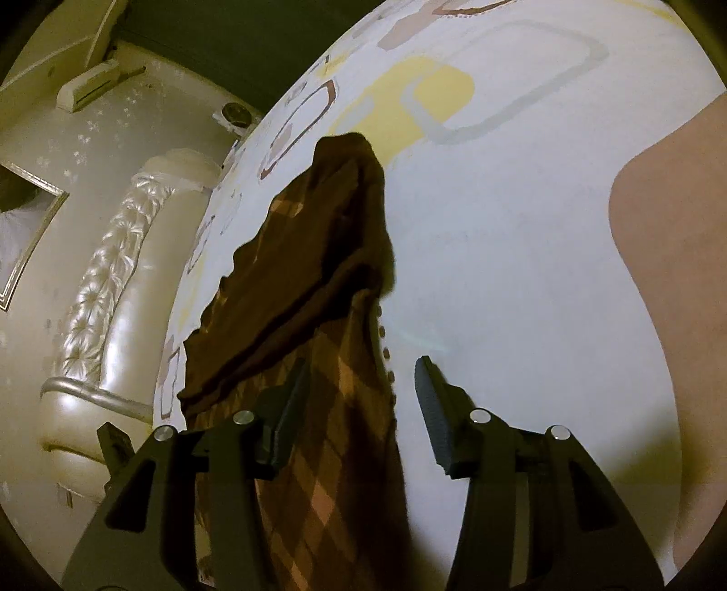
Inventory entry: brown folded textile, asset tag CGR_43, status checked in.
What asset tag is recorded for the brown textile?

The tag is CGR_43.

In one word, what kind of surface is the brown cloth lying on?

Bed

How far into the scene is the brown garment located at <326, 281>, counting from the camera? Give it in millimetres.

166

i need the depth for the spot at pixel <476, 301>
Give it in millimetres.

116

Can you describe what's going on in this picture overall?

A tilted view shows a dark brown cloth with a diamond-patterned section lying on a pale sheet printed with yellow, grey and brown rounded shapes. Black gripper fingers reach in from the bottom edge. A cream, button-tufted piece of furniture and a pale wall are visible on the left.

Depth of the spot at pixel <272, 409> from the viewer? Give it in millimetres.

81

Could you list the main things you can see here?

There is a folded brown cloth with a patterned part, a light sheet with printed shapes, a cream tufted piece of furniture, a framed item on the wall and black gripper fingers.

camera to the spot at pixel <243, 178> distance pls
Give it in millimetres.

753

